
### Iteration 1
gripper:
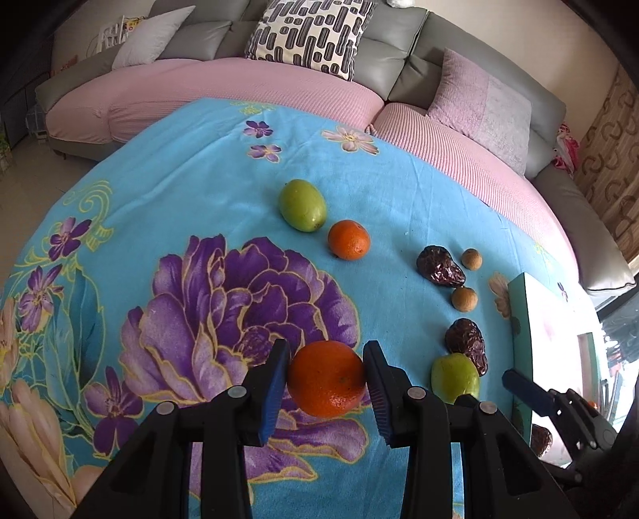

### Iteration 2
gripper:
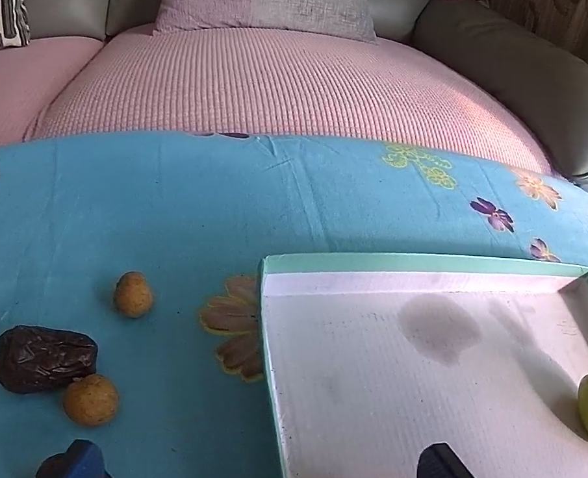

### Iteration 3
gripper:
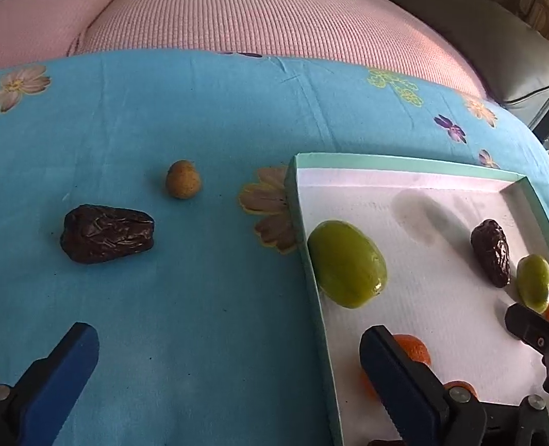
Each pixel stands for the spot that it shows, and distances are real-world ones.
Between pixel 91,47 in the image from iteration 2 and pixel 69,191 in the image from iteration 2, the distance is 62.1 centimetres.
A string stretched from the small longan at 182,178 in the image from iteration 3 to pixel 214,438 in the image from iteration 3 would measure 14.8 centimetres.
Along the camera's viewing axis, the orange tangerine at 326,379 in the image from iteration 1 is 9.5 centimetres out.
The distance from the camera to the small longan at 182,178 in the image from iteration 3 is 18.7 centimetres.
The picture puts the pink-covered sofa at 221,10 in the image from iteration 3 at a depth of 37.8 centimetres.
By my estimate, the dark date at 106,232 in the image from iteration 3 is 15.0 centimetres from the camera.
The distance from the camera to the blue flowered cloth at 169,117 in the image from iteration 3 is 23.5 centimetres.
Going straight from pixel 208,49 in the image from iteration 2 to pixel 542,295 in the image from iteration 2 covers 51.6 centimetres.
